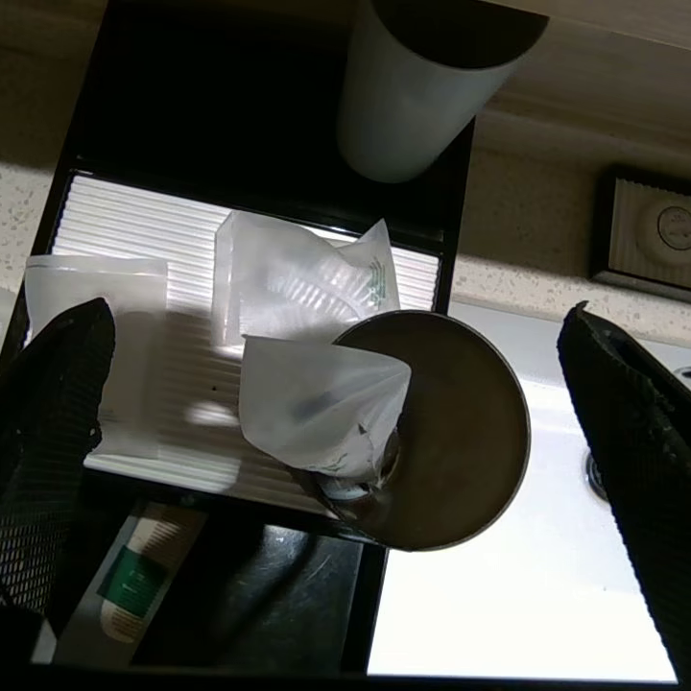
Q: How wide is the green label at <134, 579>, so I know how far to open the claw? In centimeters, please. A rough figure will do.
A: 3 cm or so.
